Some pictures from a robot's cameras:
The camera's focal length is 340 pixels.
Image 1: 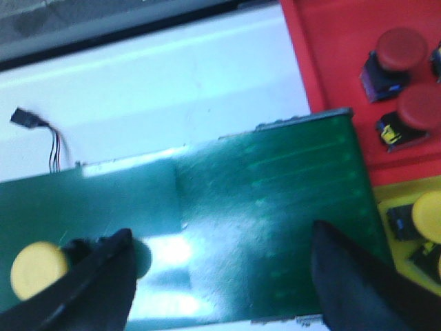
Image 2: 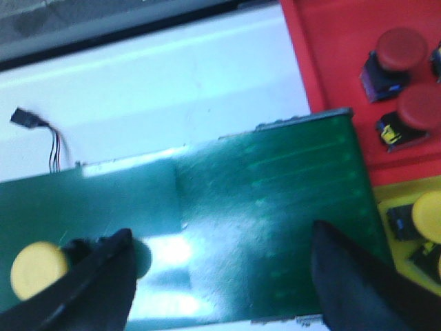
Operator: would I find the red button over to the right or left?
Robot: Right
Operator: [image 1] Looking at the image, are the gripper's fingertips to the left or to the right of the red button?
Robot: Left
